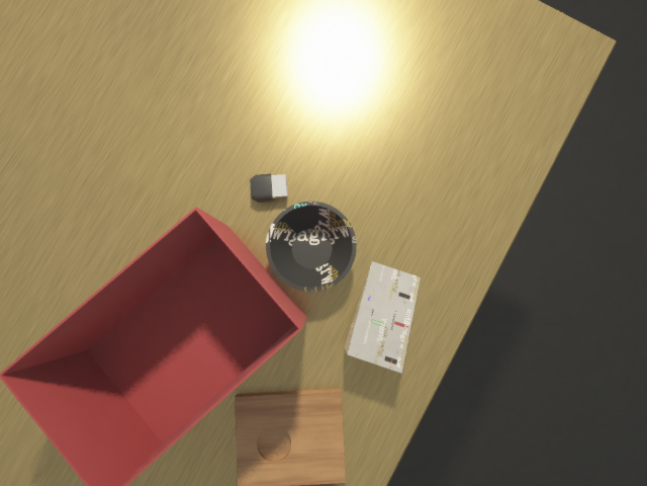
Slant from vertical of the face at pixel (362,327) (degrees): 64°
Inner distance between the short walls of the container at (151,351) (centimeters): 18.7 cm
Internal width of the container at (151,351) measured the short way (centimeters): 12.1 cm
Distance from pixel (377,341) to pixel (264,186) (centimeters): 18.9 cm
